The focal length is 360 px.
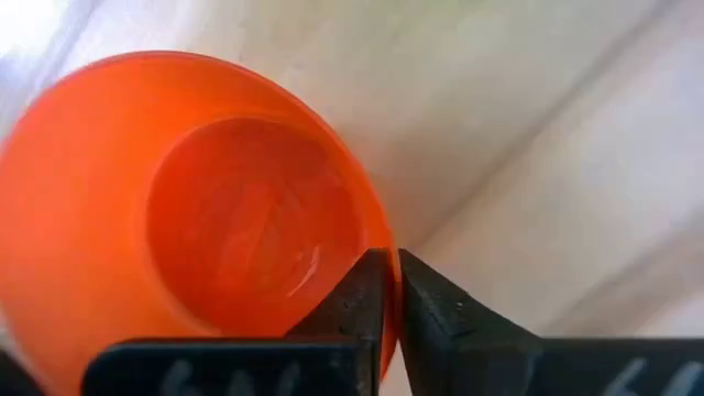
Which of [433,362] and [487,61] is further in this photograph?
[487,61]

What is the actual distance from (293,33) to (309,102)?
0.079 ft

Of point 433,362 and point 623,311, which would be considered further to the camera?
point 623,311

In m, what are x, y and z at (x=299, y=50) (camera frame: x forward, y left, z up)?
(0.125, 0.019, 0.053)

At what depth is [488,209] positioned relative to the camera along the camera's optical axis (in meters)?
0.126

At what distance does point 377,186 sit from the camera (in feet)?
0.427

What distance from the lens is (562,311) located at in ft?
0.424

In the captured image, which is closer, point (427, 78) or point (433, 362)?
point (433, 362)

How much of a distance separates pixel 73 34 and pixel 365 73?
4.47 inches

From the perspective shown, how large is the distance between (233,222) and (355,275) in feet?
0.228

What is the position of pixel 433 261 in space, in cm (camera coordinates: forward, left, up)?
(13.2, -2.9, -2.2)

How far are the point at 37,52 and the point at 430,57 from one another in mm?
151

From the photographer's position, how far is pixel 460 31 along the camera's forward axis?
11.7 cm

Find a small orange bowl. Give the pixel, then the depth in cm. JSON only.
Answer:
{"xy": [165, 220], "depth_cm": 13.8}

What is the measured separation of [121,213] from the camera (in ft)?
0.436

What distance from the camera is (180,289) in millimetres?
142

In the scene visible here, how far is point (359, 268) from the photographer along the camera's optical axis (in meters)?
0.090

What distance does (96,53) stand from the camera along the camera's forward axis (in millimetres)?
135
